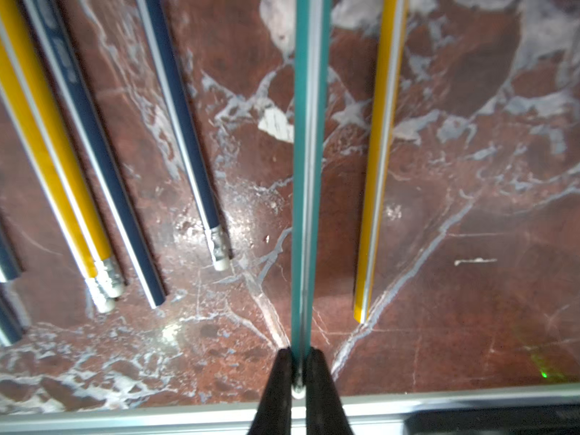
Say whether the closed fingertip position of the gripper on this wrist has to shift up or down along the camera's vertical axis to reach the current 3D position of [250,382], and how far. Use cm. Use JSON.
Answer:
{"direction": "down", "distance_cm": 4.1}

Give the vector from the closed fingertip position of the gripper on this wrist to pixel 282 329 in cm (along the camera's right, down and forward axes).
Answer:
(-0.8, 0.4, 3.4)

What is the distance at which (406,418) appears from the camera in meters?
0.150

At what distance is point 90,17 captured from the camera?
0.081 m

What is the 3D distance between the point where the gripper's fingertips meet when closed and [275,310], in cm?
3.3

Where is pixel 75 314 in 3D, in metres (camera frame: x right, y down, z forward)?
(-0.114, 0.048, 0.134)

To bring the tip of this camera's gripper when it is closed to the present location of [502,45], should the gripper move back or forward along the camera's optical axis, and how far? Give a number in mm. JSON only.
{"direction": "back", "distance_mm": 19}

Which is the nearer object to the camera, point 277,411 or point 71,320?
point 277,411

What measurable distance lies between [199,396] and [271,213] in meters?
0.128

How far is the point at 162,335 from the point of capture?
13.6 cm

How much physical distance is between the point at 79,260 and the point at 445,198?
158 mm

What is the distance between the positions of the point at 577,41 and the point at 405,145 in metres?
0.057

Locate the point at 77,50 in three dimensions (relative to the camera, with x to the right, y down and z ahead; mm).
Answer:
(-71, -53, 85)

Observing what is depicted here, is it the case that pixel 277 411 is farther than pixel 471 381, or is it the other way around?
pixel 471 381

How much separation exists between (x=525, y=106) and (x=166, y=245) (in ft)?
0.489

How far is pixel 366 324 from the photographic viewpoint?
124 millimetres

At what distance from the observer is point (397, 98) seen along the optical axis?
8.4 cm

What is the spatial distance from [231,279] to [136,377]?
3.83 inches

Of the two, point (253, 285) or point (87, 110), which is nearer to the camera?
point (87, 110)

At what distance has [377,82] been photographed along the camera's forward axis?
7.9cm

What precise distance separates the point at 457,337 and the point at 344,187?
99 millimetres

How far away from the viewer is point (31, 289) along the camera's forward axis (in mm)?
129

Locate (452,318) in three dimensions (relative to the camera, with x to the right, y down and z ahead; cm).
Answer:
(8.2, 4.7, 11.9)

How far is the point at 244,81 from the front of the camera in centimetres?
8.6

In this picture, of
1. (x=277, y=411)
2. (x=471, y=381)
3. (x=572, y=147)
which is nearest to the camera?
(x=277, y=411)

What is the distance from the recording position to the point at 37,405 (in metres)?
0.169

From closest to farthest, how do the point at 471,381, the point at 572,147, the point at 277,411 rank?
the point at 277,411
the point at 572,147
the point at 471,381
